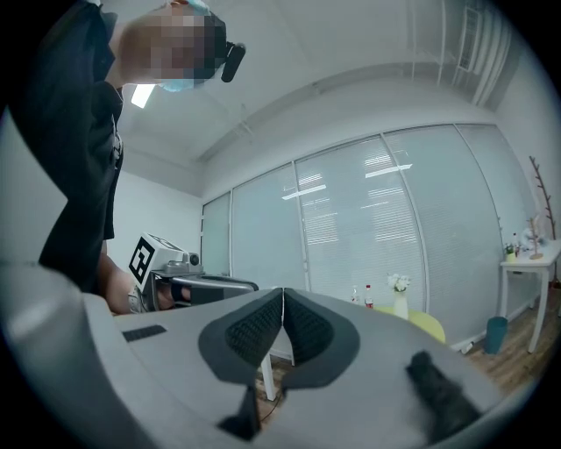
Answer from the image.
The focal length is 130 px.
### Is the distance from the camera to the spot at 378,203 smaller than the distance from the camera to the spot at 230,145? Return a boolean.
true

### Camera distance of the spot at 265,250 (m)?
1.55m

### Estimate the true distance between the spot at 265,250 and the spot at 283,117. Answer in m.
2.16m

### Of the spot at 379,153 and the spot at 387,295, which lies nearer to the camera?
the spot at 387,295

### Camera-to-spot at 226,132 range (m)?
2.10m

### Tell me if the spot at 283,117 is nearer to the camera than 3m. Return a boolean.
true

